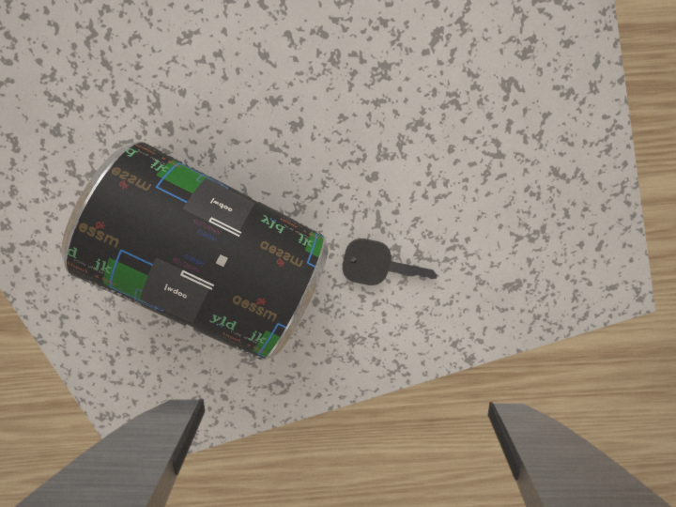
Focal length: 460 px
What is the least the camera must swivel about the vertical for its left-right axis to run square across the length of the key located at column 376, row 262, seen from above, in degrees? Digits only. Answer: 75
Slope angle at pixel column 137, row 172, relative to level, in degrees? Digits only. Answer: 57
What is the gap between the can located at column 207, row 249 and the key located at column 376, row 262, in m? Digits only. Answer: 0.018
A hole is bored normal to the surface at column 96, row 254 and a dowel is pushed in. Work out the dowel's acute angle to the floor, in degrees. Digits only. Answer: 80
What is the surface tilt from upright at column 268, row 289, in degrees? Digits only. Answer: 69
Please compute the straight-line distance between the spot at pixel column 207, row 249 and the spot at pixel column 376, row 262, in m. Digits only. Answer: 0.111
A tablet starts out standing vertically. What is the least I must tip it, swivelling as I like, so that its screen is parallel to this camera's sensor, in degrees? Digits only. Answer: 70
